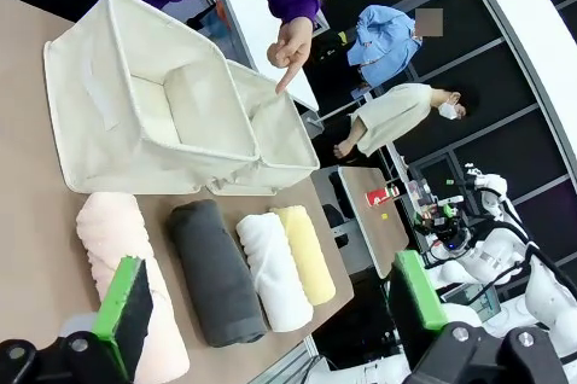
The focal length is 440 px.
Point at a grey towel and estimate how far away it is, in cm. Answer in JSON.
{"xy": [219, 280], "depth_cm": 56.3}
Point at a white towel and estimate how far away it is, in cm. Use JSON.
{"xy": [287, 308], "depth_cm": 69.7}
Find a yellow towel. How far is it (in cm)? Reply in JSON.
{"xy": [302, 236], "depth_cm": 90.2}
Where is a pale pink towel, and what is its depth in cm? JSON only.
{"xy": [111, 226], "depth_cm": 43.9}
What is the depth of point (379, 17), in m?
2.790
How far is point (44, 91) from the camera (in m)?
0.507
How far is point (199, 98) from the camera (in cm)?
73.2
